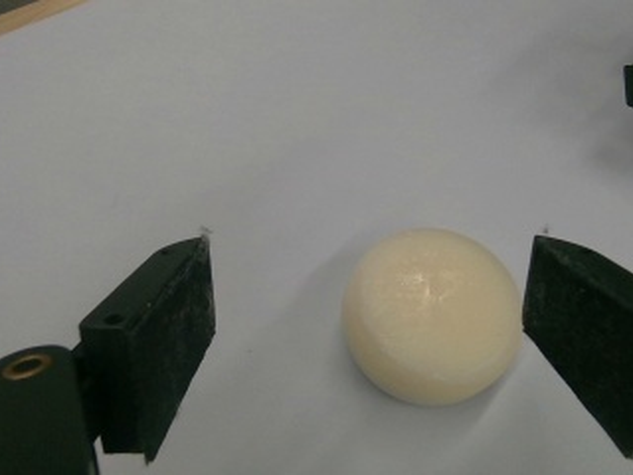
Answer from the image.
### Can you tell how much farther the camera is from the spot at [632, 133] than from the spot at [606, 323]? No need to be exact.
7 inches.

### distance camera the spot at [329, 121]
No need to be exact.
10 inches.

### How do the spot at [473, 222] and the spot at [60, 20] compare, which is closer to the camera?
The spot at [473, 222].

### Has the spot at [220, 367] got more than 10 inches of space between it and the camera?
No.

### What depth does the camera see the spot at [610, 375] at? No need to be exact.
3 inches.

